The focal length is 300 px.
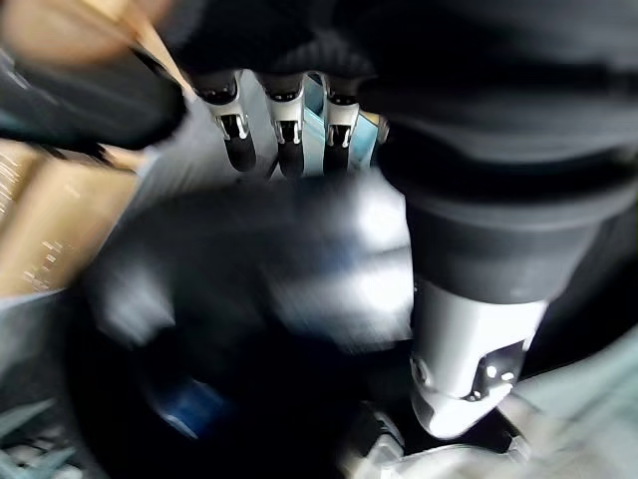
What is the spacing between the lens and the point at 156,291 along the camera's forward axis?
0.600ft

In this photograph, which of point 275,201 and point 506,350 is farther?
point 275,201

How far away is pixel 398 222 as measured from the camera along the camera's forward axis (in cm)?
14.8

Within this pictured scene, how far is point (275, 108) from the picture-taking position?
0.139 meters

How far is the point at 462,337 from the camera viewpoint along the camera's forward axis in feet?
0.229

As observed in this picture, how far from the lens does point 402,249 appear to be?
0.512ft

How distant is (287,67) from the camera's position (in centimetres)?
6.8

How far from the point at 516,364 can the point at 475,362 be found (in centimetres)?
1.1

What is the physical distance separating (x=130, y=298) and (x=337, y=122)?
0.159 meters

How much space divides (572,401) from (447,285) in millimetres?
315

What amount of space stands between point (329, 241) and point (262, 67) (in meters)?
0.097

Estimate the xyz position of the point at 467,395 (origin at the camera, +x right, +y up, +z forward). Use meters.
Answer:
(0.040, -0.042, 0.086)

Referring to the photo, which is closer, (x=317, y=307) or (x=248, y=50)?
(x=248, y=50)

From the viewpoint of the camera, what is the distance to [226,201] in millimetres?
163

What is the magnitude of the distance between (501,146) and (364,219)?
0.296 feet

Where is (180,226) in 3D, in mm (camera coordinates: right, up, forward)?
(-83, 12, 171)

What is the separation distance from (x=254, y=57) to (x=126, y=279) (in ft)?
0.553

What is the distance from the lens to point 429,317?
74 mm

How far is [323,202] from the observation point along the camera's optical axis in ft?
0.508

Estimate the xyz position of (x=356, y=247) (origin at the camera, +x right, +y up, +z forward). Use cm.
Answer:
(1.5, 0.0, 15.9)

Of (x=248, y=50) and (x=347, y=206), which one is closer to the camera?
(x=248, y=50)
